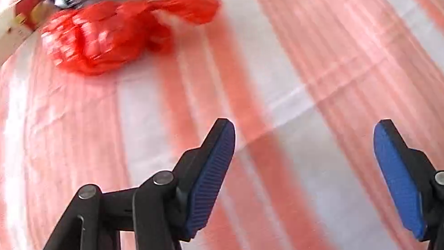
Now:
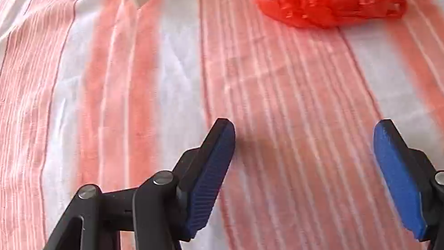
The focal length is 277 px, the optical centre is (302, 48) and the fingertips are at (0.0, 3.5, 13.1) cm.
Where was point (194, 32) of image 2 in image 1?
[26, 85]
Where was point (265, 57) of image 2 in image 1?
[57, 106]
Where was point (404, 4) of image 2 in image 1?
[170, 37]
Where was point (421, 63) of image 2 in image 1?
[181, 100]
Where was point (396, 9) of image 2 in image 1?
[162, 43]
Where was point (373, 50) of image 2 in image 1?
[135, 91]
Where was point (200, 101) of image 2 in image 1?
[22, 145]
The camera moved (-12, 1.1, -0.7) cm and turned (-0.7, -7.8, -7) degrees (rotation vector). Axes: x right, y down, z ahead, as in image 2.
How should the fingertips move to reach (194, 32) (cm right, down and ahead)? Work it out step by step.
Same point in image 1: (26, 85)
Lens distortion: too large to triangulate
Depth by eye ≈ 15.6 cm
Right of the camera ≈ -6.4 cm
Down from the camera ≈ -0.9 cm
From the fingertips = (right, down, depth) - fingertips = (-6.4, -0.9, 15.6) - (0.0, 3.5, 13.1) = (-6.4, -4.4, 2.5) cm
Between the fingers? no
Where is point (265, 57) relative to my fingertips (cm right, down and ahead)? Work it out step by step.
Same point in image 1: (57, 106)
Lens distortion: too large to triangulate
Depth by eye ≈ 14.7 cm
Right of the camera = (x - centre x) · depth / focal length = (265 - 302) · 14.7 / 277 = -2.0 cm
Down from the camera = (y - centre y) · depth / focal length = (57 - 48) · 14.7 / 277 = 0.5 cm
From the fingertips = (right, down, depth) - fingertips = (-2.0, 0.5, 14.7) - (0.0, 3.5, 13.1) = (-2.0, -3.0, 1.6) cm
Between the fingers? no
